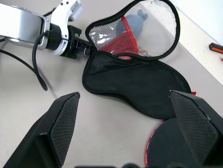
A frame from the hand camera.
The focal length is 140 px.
the red panel at pixel (126, 45) range from camera (centimetres) = 35
straight-line distance pixel (11, 112) to the red panel at pixel (126, 45) (centimetres) = 28
which nearer pixel (154, 138) vs pixel (107, 33) = pixel (154, 138)
pixel (11, 112) distance from viewpoint (centimetres) = 24
